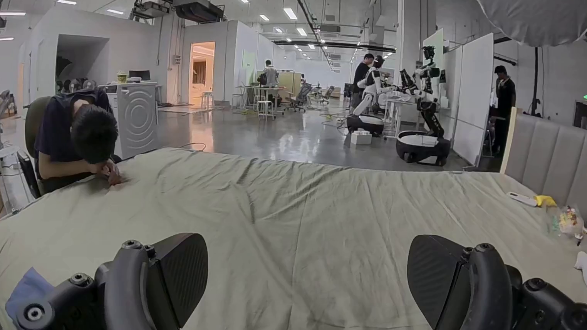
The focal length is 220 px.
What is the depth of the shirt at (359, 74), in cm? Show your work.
Real size ≈ 64.0 cm
Opposite edges: (353, 92), (364, 63)
Apparent size = √((364 - 353)² + (92 - 63)²) = 31 px
Distance = focal length · real size / apparent size = 220 · 64.0 / 31 = 454.2 cm
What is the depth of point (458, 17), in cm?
537.5
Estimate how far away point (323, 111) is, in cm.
665.5
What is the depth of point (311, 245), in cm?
46.6
